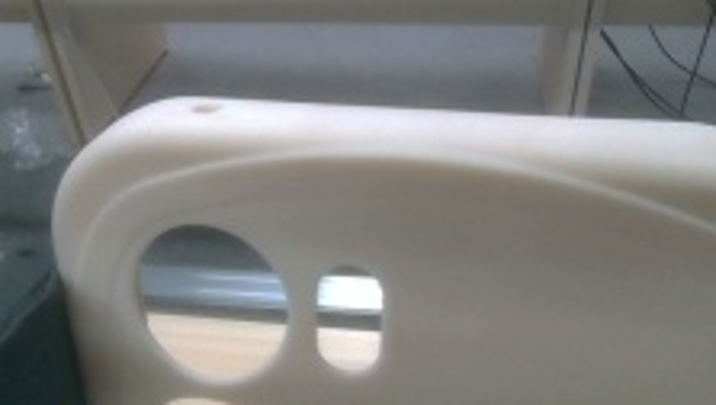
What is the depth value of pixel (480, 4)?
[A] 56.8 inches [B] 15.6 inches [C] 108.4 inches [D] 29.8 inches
[A]
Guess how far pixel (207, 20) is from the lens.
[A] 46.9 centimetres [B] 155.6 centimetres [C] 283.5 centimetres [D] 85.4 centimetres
[B]
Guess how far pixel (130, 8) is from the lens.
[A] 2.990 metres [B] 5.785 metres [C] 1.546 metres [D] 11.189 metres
[C]
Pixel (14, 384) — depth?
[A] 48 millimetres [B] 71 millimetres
[B]
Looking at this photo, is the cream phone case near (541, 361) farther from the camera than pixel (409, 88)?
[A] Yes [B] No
[B]
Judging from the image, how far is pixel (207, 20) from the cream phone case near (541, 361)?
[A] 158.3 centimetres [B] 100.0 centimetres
[A]
